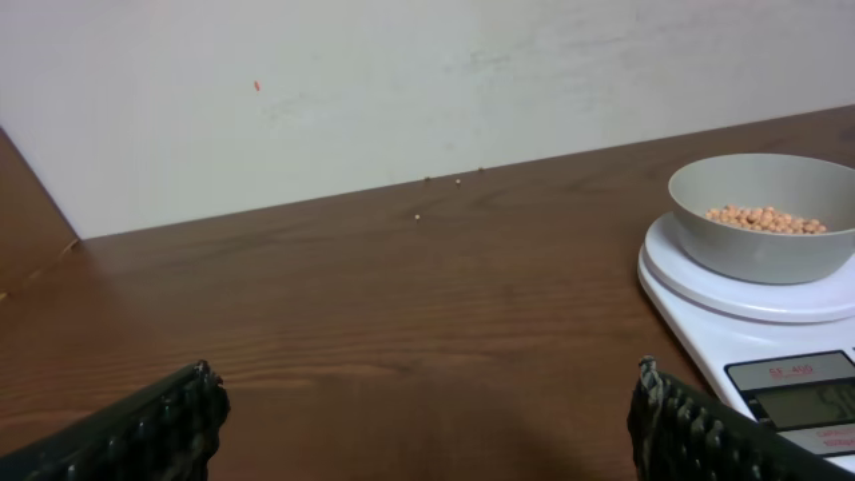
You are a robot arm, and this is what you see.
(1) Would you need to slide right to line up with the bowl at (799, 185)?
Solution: yes
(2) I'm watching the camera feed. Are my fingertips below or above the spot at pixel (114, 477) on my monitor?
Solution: above
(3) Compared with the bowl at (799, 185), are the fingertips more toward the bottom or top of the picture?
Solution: bottom
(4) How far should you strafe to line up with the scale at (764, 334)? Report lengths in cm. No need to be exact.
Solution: right 20
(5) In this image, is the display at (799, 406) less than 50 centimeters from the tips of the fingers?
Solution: yes
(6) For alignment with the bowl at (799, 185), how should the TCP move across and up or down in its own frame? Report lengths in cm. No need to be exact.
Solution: right 27 and down 3
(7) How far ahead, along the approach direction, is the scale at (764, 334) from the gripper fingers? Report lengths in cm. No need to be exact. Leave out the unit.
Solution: 14
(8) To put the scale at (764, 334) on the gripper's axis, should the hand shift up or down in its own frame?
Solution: down
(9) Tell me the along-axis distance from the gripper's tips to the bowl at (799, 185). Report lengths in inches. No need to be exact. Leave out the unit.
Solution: 9
